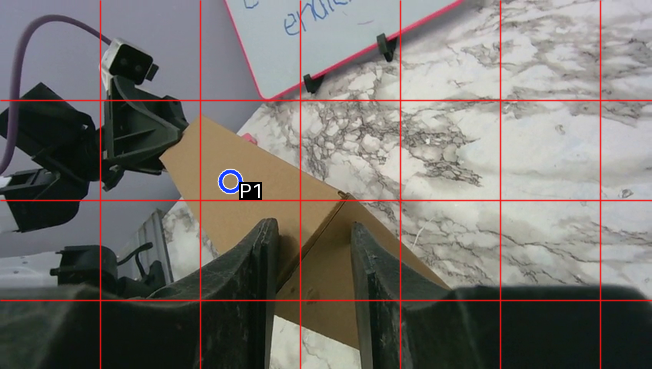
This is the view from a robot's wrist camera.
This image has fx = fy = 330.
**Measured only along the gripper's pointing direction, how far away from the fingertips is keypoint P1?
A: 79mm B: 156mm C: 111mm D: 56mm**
D

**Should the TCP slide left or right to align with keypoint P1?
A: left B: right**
A

